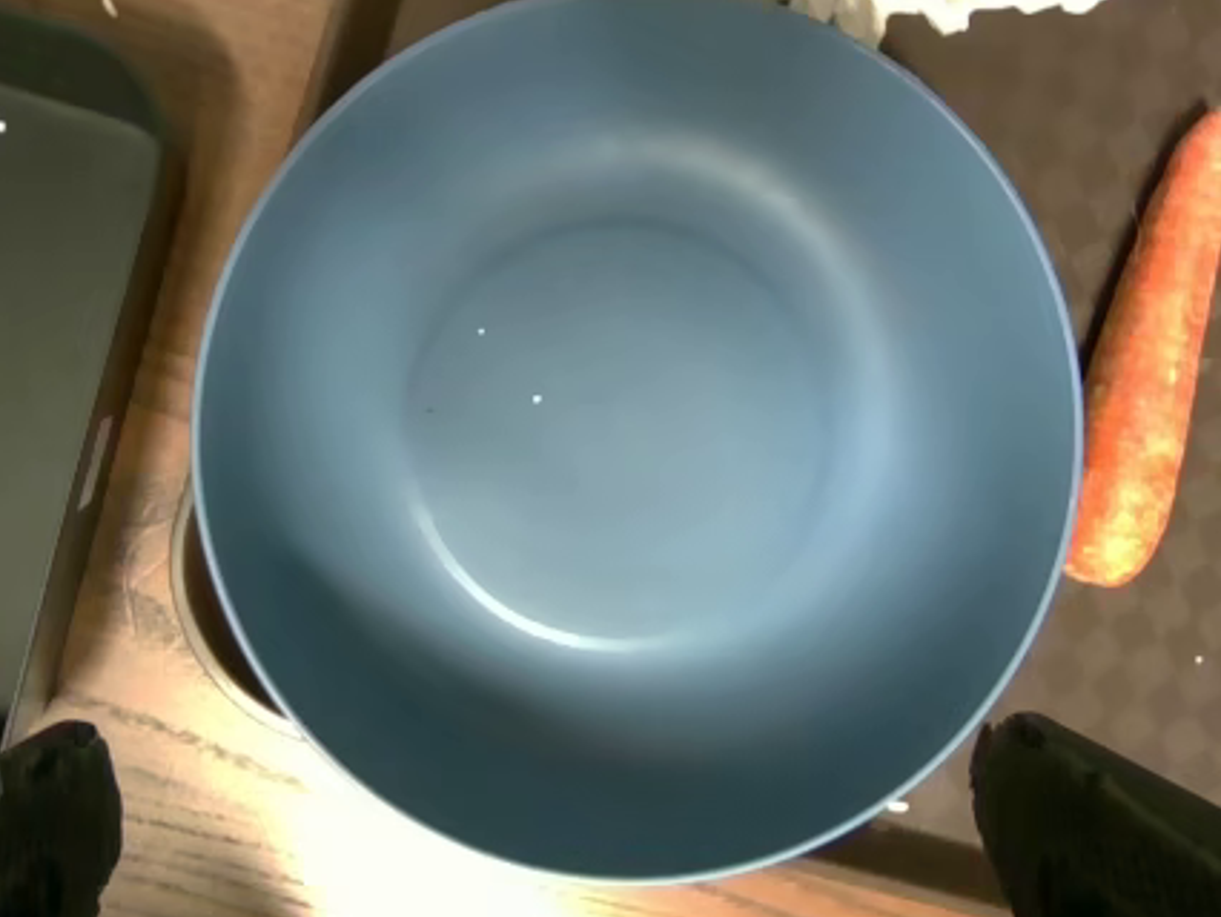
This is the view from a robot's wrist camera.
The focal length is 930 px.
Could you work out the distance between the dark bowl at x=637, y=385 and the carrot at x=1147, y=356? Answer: The direct distance between the dark bowl at x=637, y=385 and the carrot at x=1147, y=356 works out to 135mm.
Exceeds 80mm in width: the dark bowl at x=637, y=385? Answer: Yes
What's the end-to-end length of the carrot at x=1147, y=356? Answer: The longest visible dimension of the carrot at x=1147, y=356 is 128mm.
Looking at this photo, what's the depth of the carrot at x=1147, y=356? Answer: The scene depth at the carrot at x=1147, y=356 is 244mm.
